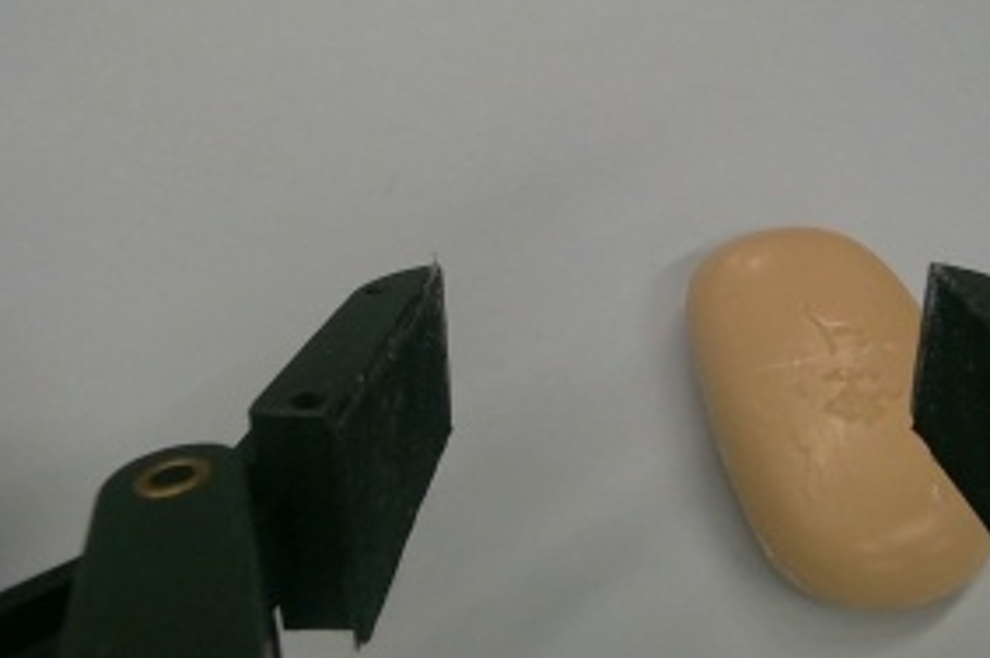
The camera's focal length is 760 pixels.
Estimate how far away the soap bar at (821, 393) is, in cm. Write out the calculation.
True size ≈ 8.7 cm
Opposite edges: (770, 231), (889, 608)
Size in pixels = √((889 − 770)² + (608 − 231)²) = 395 px
Depth = focal length × true size ÷ size in pixels = 760 × 8.7 ÷ 395 = 16.7 cm
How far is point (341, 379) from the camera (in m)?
0.07
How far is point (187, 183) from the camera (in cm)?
22.3
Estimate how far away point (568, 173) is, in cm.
22.9
